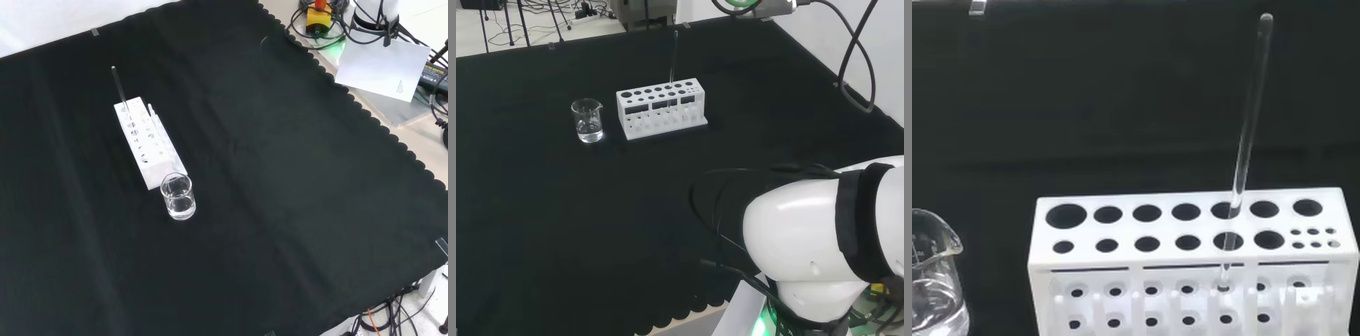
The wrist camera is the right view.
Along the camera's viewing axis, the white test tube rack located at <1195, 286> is 59.5 centimetres out.
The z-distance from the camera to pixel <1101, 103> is 88.4 centimetres.
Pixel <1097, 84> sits 91.2 centimetres from the camera.
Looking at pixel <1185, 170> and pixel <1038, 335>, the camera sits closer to pixel <1038, 335>.
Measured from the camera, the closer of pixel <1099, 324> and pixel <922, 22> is pixel <1099, 324>.
